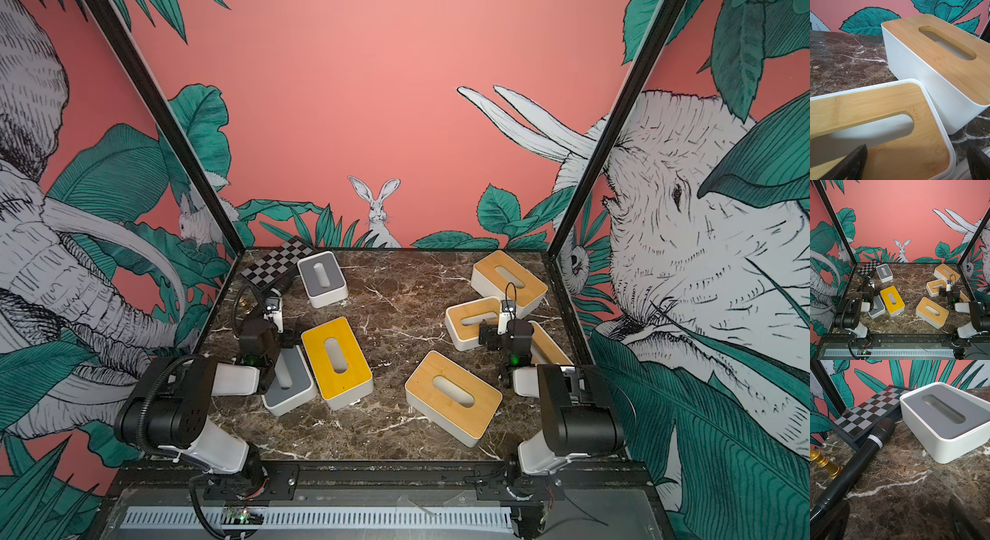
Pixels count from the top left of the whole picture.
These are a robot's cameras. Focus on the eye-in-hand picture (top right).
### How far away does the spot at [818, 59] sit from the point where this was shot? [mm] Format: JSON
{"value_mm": 294}

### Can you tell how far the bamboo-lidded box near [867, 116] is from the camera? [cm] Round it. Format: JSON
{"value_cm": 13}

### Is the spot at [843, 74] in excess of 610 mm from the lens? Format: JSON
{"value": false}

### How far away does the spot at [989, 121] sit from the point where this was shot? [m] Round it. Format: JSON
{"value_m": 0.17}

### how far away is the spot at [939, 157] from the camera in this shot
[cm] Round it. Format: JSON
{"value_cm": 9}

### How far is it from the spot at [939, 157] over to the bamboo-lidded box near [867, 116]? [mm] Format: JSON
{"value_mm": 90}

